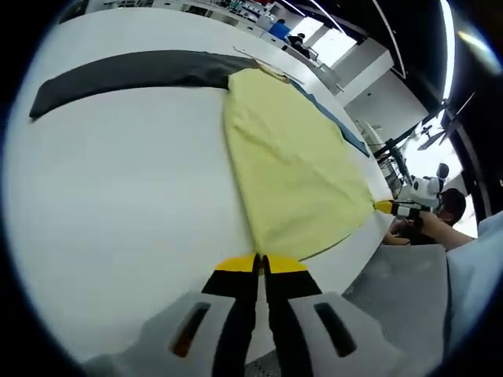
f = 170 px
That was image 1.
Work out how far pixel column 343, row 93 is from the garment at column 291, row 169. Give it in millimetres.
4487
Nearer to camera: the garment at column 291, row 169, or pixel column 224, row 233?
pixel column 224, row 233
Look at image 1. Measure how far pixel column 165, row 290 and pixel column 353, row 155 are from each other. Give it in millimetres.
509
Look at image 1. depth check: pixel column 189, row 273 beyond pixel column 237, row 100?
no
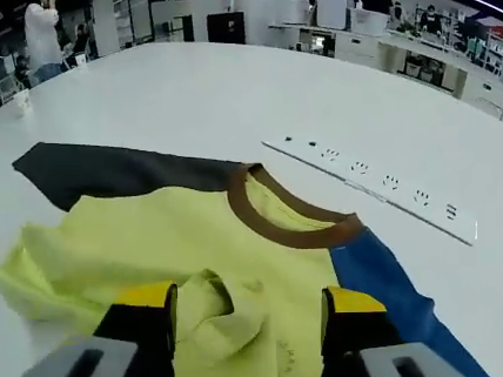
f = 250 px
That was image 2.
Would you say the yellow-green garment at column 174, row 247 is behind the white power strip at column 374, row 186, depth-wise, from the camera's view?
no
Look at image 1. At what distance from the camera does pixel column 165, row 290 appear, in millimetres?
75
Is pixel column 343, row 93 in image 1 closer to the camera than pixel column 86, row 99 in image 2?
no
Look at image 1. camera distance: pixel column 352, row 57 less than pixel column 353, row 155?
no
